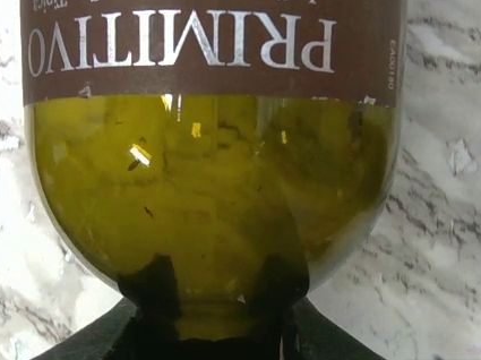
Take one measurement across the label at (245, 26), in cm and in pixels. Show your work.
Actual size ≈ 6.2 cm
Endpoints: (22, 26), (402, 26)
Apparent size = 402 - 22 = 380 px
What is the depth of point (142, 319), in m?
0.105
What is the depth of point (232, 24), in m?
0.065
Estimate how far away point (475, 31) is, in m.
0.151
